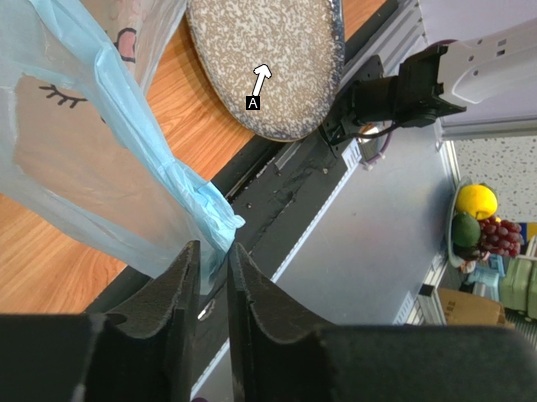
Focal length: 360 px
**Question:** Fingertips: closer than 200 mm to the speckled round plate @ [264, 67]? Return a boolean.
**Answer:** False

